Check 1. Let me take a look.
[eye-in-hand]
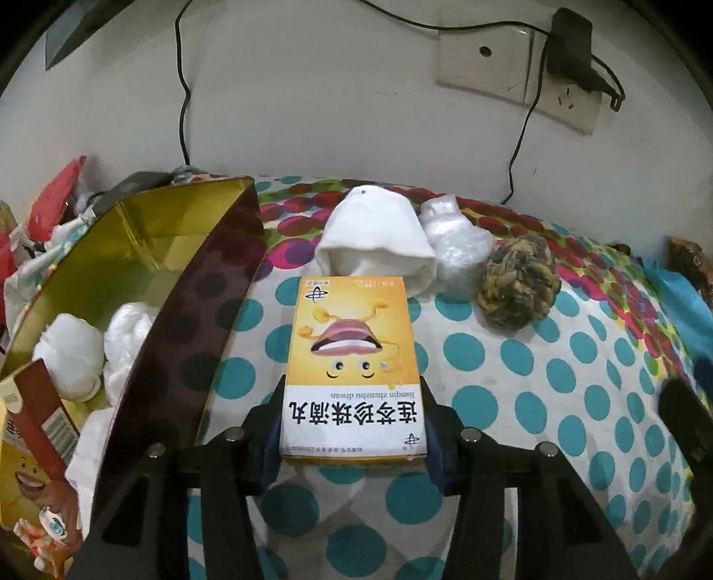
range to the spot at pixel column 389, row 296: 12.5 centimetres
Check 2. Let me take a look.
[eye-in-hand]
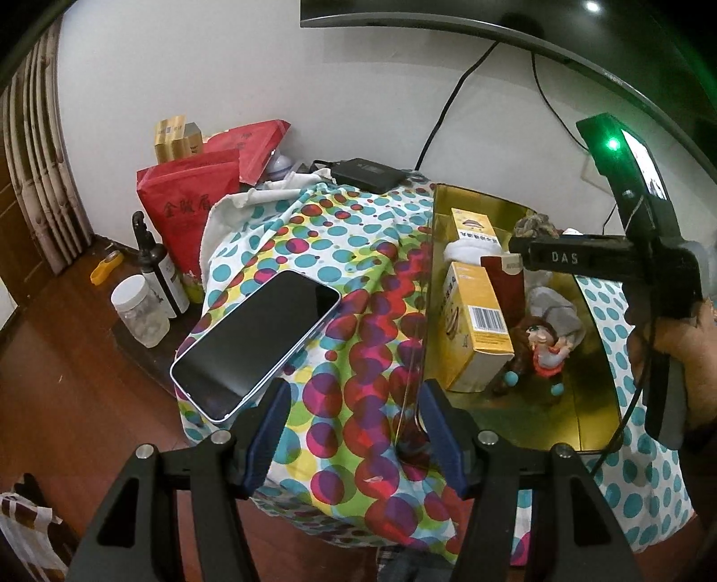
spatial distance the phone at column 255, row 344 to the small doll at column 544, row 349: 21.4 centimetres
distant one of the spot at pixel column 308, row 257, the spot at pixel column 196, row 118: the spot at pixel column 196, row 118
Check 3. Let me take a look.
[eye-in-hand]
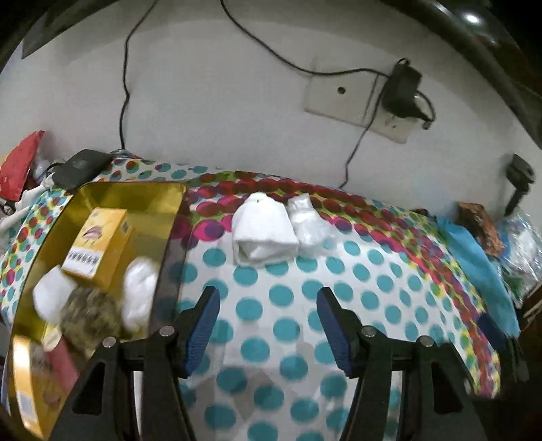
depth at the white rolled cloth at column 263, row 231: 18.7 centimetres
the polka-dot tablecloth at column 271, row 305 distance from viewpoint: 18.7 centimetres
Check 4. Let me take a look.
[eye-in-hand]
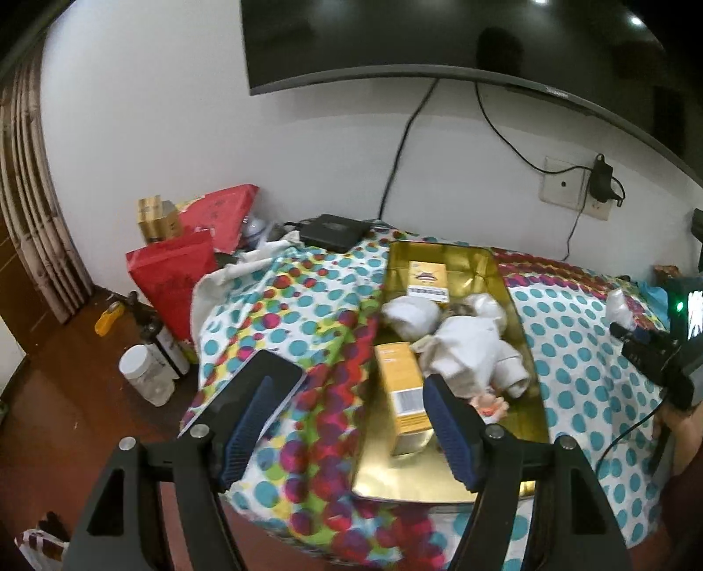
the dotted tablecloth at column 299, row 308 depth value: 36.8 centimetres
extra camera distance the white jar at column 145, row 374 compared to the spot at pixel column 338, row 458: 15.5 centimetres
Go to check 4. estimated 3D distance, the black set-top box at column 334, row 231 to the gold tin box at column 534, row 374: 40.5 centimetres
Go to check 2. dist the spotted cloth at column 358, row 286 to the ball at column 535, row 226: 17.5 centimetres
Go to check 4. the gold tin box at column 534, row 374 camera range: 19.7 centimetres
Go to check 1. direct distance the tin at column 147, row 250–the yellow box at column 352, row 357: 22.1 centimetres
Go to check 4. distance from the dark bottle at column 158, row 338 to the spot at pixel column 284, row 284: 25.3 centimetres
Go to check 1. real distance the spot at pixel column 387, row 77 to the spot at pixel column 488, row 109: 9.9 centimetres
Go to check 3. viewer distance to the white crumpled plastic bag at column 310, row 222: 21.7 centimetres
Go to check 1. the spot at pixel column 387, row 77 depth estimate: 18.4 centimetres
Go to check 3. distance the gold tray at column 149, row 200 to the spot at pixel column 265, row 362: 20.9 centimetres
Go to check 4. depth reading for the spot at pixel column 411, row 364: 21.8 centimetres
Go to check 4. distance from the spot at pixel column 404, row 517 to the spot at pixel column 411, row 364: 13.4 centimetres
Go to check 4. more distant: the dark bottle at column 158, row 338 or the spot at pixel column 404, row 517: the dark bottle at column 158, row 338
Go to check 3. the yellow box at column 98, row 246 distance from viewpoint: 15.2 centimetres
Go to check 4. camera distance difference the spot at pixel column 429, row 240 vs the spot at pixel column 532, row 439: 32.0 centimetres
